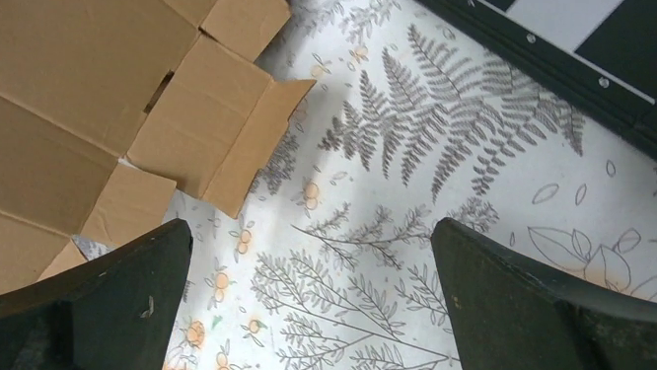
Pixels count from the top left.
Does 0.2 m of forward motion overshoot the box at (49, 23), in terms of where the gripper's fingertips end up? Yes
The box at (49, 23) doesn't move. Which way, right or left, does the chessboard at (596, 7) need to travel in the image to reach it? left
